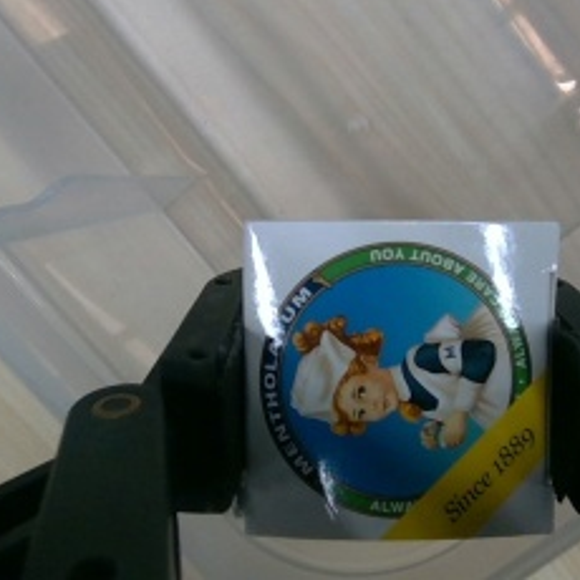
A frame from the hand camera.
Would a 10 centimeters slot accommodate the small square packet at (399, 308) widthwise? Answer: Yes
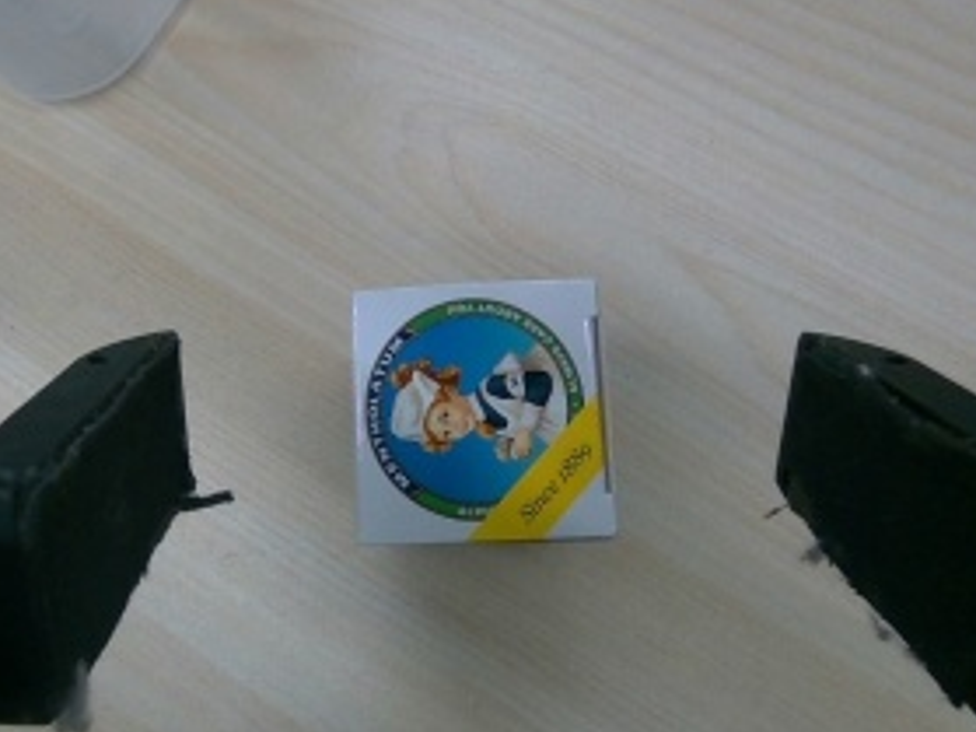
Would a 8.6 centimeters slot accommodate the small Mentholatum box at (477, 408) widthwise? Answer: Yes
